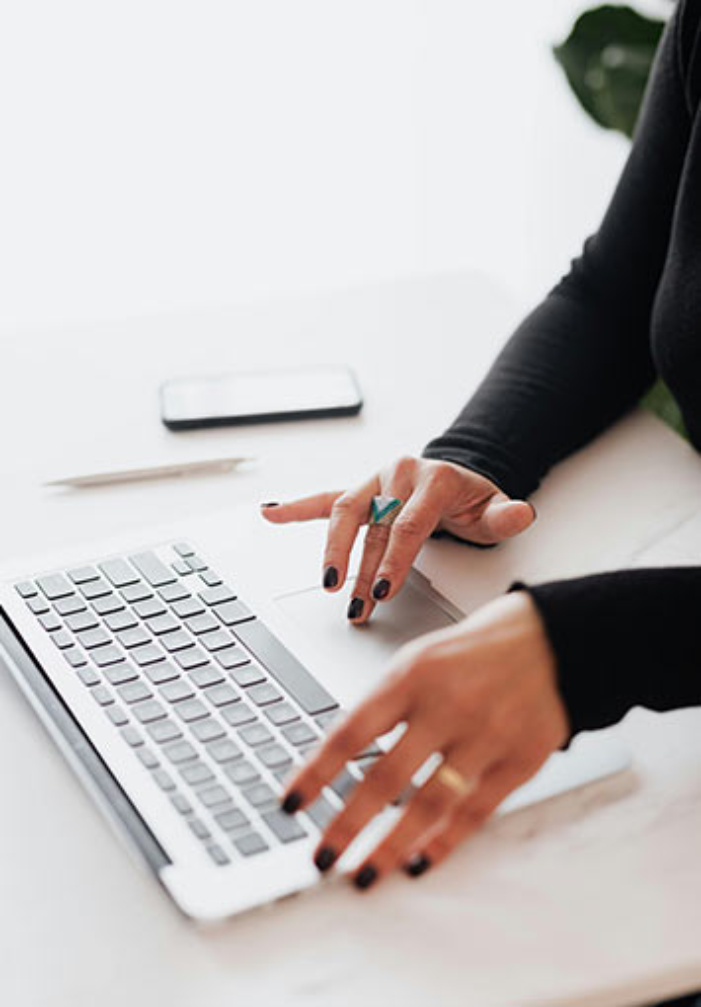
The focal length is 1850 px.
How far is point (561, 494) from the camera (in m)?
1.263
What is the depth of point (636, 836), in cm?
96.8
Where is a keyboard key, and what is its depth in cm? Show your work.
Position in the image: (285, 668)
Edge pixels: (241, 622), (326, 709)
Size in the image = √((326 − 241)² + (709 − 622)²) = 122 px
Real size ≈ 6.9 cm
Depth = focal length × real size ÷ size in the image = 1850 × 6.9 ÷ 122 = 104.6 cm
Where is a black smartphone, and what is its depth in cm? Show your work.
Position in the image: (259, 397)
Edge pixels: (160, 405), (358, 389)
Size in the image = √((358 − 160)² + (405 − 389)²) = 199 px
Real size ≈ 14.4 cm
Depth = focal length × real size ÷ size in the image = 1850 × 14.4 ÷ 199 = 133.9 cm
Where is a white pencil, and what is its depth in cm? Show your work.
Position in the image: (151, 472)
Edge pixels: (44, 484), (253, 459)
Size in the image = √((253 − 44)² + (484 − 459)²) = 210 px
Real size ≈ 14.4 cm
Depth = focal length × real size ÷ size in the image = 1850 × 14.4 ÷ 210 = 126.9 cm
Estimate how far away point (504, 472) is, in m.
1.248
